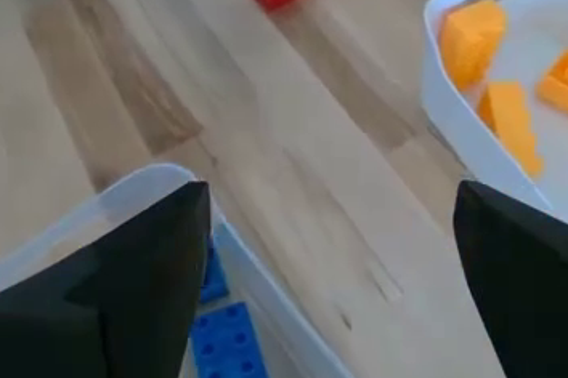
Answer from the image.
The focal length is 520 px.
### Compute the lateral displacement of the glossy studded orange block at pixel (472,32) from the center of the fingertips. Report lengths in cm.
10.3 to the right

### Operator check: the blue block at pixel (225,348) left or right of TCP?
left

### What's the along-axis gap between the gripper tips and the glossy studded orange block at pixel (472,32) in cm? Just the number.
21.6

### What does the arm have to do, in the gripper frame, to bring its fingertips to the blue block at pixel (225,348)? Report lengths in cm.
4.0 to the left, 14.3 down, 10.4 forward

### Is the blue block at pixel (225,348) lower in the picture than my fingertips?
yes

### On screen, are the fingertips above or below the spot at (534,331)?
above

